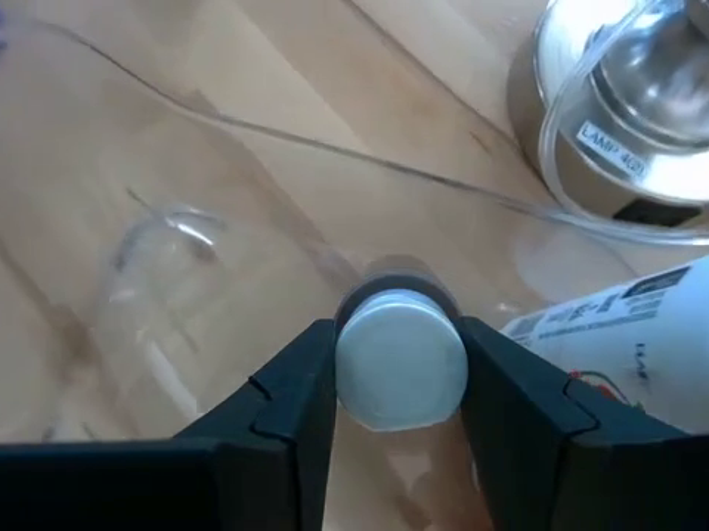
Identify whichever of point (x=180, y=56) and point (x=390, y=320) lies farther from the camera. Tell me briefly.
Point (x=180, y=56).
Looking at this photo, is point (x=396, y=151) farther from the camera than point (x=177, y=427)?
yes
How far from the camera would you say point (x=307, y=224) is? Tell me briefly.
Depth: 225 mm.
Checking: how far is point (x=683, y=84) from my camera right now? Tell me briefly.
I'd say 190 mm.
